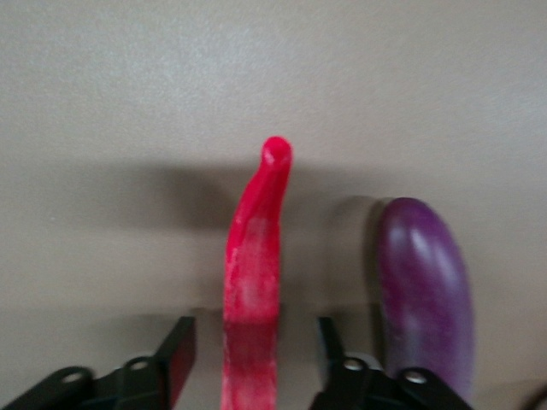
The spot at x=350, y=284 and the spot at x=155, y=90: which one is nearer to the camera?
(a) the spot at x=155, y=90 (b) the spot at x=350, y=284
a
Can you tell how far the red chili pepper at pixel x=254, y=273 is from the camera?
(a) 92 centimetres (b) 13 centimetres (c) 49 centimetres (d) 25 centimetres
b
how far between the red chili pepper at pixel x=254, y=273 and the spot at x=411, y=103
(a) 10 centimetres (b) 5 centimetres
a
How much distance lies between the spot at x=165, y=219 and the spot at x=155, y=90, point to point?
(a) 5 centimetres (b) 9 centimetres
a
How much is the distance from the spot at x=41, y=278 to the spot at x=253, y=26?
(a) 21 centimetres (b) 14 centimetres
b
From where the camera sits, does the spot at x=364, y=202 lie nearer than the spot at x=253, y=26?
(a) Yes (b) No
b
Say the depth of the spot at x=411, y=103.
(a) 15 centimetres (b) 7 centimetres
a
